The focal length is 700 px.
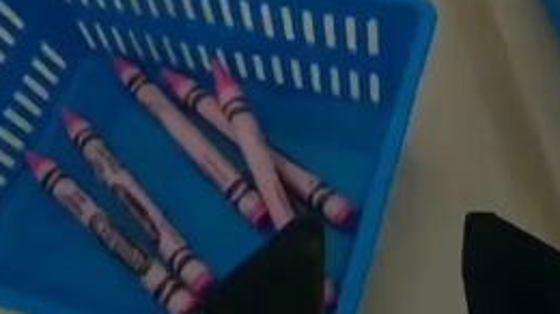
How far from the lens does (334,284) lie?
218 mm

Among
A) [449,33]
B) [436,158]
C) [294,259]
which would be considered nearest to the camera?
[294,259]

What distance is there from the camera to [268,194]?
8.90 inches

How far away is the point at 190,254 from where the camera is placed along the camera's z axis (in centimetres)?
22.7

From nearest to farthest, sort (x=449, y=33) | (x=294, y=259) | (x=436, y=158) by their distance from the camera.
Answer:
(x=294, y=259) < (x=436, y=158) < (x=449, y=33)

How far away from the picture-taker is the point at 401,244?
0.225 m

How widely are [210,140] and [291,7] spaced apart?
6.2cm

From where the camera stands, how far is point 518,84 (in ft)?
0.790

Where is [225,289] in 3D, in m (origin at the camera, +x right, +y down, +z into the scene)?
(-0.006, 0.015, 0.079)

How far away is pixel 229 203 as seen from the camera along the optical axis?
239 millimetres

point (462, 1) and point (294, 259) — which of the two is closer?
point (294, 259)

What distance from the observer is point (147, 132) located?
10.13 inches

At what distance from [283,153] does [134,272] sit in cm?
6.2

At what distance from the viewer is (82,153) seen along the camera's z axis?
0.832ft

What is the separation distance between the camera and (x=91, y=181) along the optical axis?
0.832 ft

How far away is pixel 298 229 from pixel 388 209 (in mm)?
136

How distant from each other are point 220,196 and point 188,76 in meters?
0.051

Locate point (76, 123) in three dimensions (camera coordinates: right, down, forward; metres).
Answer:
(-0.073, -0.012, 0.260)

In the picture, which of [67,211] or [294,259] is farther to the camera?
[67,211]

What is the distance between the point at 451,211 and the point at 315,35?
0.073 metres

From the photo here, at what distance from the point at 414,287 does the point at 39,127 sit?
0.147 metres

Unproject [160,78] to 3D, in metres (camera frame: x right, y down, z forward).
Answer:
(-0.044, -0.030, 0.266)

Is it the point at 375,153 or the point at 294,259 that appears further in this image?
the point at 375,153
